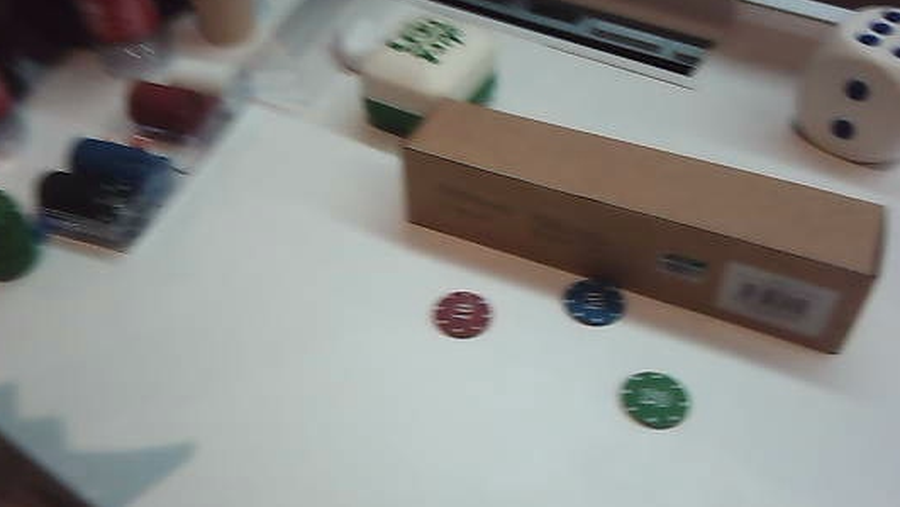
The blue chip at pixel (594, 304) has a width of 3.8 centimetres.
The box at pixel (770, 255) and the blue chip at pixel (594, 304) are 10.8 centimetres apart.
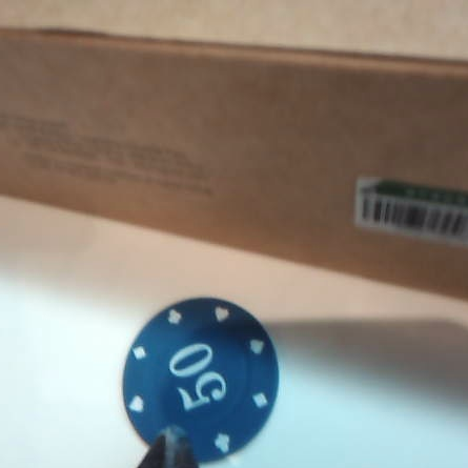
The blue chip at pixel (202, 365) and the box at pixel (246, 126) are 6.1 centimetres apart.
